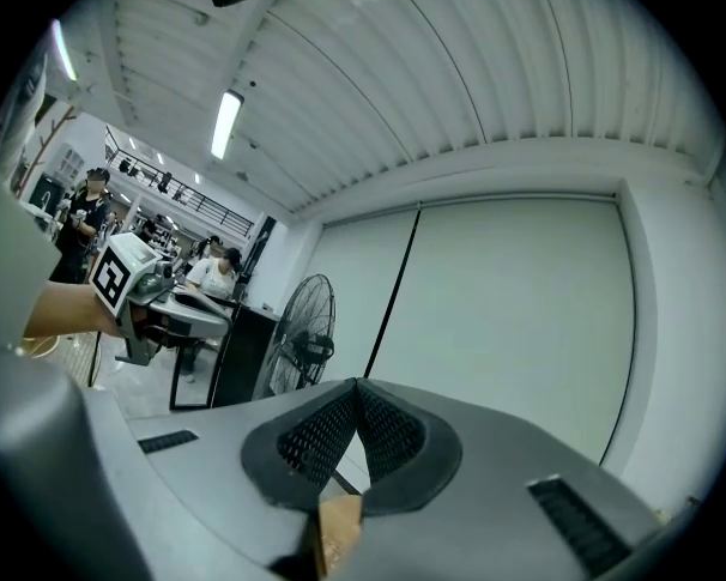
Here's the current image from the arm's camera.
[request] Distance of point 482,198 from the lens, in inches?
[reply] 50.0 in
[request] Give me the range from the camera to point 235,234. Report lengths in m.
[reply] 5.874 m
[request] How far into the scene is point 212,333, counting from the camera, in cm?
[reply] 18.1 cm
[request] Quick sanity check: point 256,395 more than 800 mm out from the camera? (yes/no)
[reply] yes
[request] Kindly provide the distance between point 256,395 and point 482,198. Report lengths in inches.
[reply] 98.9 in
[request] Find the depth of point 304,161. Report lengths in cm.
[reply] 195.5 cm
